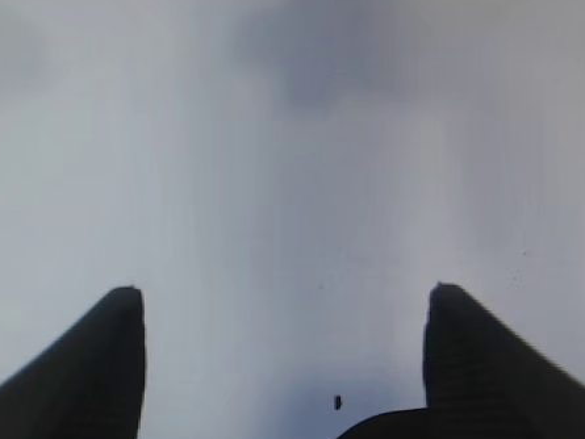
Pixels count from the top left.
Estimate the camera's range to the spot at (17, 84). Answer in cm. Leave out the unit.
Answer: 25.8
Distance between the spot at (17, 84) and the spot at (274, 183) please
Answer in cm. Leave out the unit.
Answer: 11.4
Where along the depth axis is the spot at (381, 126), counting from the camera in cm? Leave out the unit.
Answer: 29.1
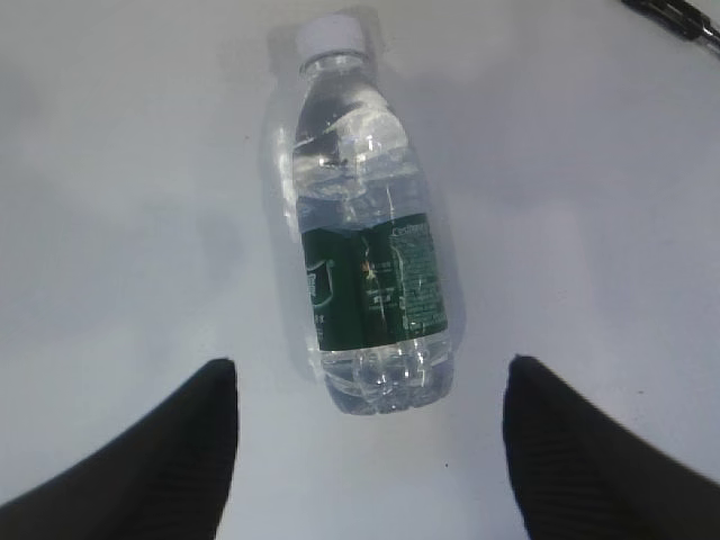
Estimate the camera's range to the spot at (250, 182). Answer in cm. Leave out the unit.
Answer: 28.9
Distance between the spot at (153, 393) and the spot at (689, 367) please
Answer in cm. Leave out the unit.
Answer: 27.8
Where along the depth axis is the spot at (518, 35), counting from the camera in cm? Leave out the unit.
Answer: 29.4
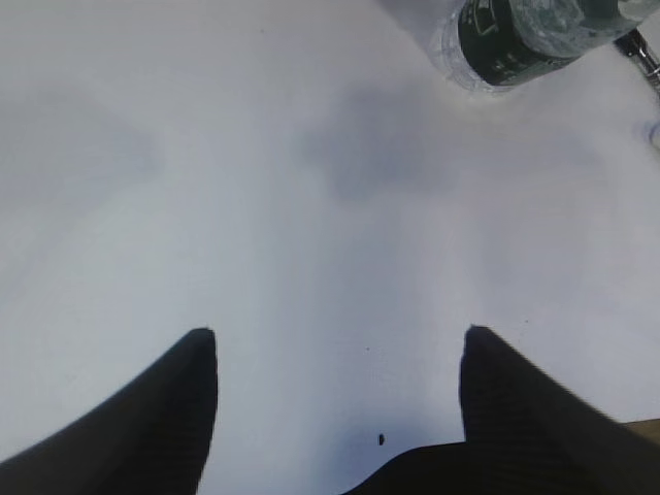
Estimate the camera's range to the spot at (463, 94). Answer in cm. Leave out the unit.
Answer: 31.9
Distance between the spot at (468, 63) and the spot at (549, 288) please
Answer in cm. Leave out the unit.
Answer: 15.5
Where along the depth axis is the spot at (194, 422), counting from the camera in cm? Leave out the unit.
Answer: 10.3
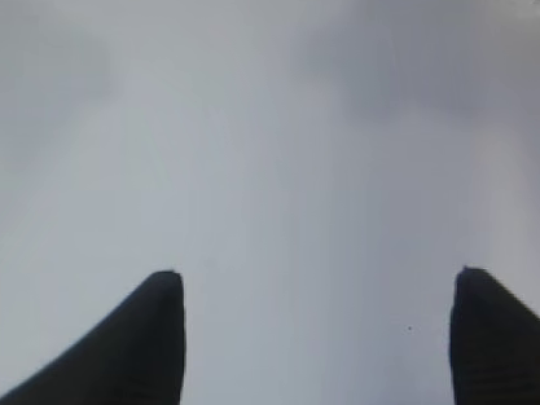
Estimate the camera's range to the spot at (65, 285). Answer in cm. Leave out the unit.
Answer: 28.2
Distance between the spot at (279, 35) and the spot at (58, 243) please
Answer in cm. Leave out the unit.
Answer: 13.1
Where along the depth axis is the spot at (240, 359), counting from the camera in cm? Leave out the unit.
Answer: 28.6
